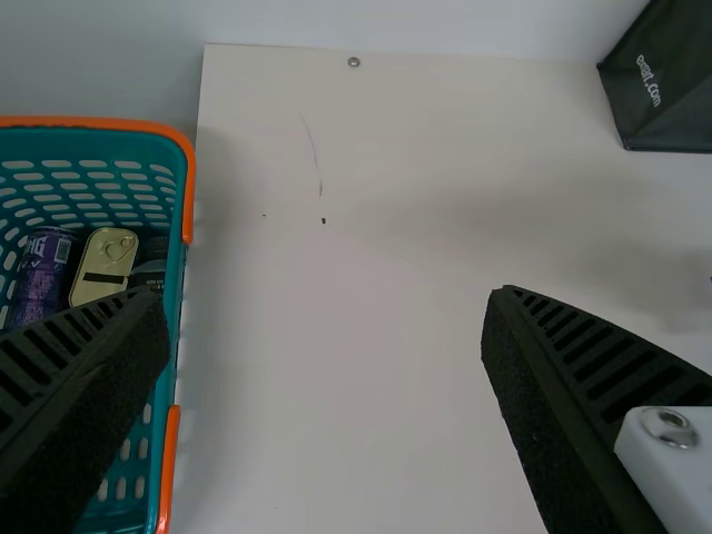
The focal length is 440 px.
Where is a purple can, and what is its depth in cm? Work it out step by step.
Position in the image: (40, 284)
Edge pixels: (17, 275), (66, 286)
Apparent size = sqrt((66 - 17)^2 + (286 - 275)^2) = 50 px
True size: about 5.1 cm
Distance = focal length * true size / apparent size = 440 * 5.1 / 50 = 44.9 cm
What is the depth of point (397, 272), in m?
0.42
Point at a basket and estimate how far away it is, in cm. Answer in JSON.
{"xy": [82, 175], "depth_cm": 44.6}
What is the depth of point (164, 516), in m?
0.28
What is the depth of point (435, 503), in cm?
35.0
